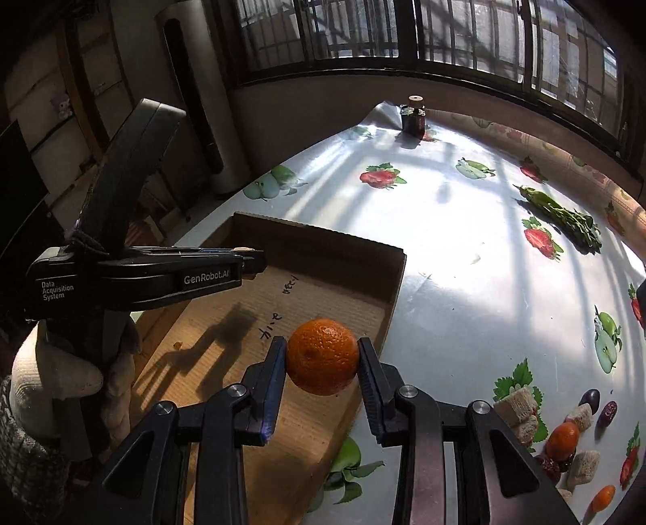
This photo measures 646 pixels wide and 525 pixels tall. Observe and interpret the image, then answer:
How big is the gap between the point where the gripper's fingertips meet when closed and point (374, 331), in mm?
85

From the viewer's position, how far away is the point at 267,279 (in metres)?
0.249

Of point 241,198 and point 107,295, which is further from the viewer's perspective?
point 241,198

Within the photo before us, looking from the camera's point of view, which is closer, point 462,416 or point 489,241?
point 462,416

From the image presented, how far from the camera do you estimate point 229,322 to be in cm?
22.2

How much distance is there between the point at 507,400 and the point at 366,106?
137.6cm

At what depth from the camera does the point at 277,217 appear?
0.324 meters

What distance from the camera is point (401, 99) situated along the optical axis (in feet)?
3.057

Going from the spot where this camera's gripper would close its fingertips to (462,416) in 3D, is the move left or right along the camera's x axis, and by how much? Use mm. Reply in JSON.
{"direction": "right", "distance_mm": 48}

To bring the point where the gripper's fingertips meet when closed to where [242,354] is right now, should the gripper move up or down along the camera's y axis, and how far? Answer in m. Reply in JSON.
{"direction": "down", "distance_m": 0.029}

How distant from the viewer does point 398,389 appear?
77 millimetres

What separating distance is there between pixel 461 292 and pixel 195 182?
2.099 m

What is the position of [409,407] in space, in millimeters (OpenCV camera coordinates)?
(29, 41, 68)

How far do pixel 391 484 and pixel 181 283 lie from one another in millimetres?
182

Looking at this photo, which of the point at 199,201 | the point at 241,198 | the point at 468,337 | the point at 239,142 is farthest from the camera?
the point at 199,201

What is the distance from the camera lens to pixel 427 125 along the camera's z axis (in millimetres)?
486

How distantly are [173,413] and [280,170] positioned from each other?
372 mm

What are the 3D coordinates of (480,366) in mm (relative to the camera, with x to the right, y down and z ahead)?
(134, 73, 165)

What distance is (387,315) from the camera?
7.42 inches

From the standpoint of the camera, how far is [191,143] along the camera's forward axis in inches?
58.96

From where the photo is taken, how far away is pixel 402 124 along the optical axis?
1.580ft

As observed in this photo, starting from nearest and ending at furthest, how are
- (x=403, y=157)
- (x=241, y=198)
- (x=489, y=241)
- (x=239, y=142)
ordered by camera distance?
(x=489, y=241), (x=241, y=198), (x=403, y=157), (x=239, y=142)

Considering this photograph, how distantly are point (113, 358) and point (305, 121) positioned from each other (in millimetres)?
1619

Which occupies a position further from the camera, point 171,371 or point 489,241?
point 489,241

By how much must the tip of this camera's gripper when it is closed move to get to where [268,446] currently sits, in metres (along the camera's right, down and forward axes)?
(-0.038, 0.087, 0.020)

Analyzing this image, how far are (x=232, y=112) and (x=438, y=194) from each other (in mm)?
1893

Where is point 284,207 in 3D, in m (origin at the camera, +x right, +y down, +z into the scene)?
(-0.049, -0.100, 0.335)
